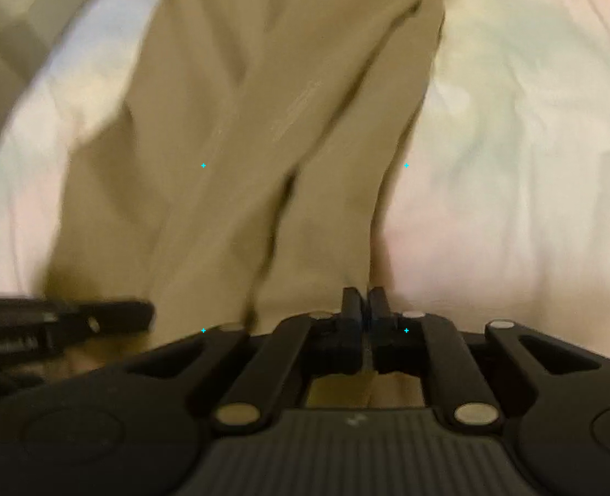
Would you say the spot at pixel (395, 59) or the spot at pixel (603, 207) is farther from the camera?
the spot at pixel (395, 59)
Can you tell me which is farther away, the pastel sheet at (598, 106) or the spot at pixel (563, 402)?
the pastel sheet at (598, 106)
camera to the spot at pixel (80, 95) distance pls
42 centimeters
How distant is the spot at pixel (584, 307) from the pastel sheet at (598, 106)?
12 centimeters
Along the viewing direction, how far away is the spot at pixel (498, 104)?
22 centimeters
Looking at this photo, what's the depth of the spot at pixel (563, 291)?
17 centimeters
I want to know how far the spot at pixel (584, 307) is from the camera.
16 centimeters
